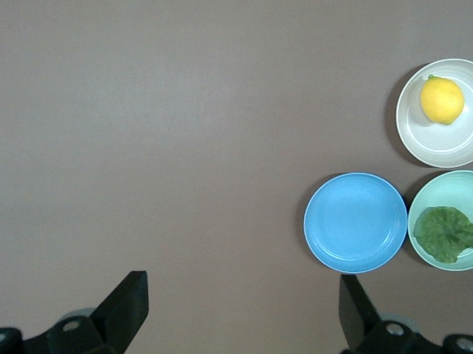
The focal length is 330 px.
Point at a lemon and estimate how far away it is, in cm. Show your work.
Pixel: (442, 96)
Opposite edges: (420, 95), (463, 106)
Span in pixels = √((463 − 420)² + (106 − 95)²) = 44 px
Physical span ≈ 7.1 cm
Depth = focal length × physical span / span in pixels = 330 × 7.1 / 44 = 53.2 cm
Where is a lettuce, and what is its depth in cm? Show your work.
Pixel: (444, 231)
Opposite edges: (434, 258), (467, 217)
Span in pixels = √((467 − 434)² + (258 − 217)²) = 53 px
Physical span ≈ 10.0 cm
Depth = focal length × physical span / span in pixels = 330 × 10.0 / 53 = 62.3 cm
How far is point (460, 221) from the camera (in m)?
0.607
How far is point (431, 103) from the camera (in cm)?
55.0
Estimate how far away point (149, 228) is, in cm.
65.1
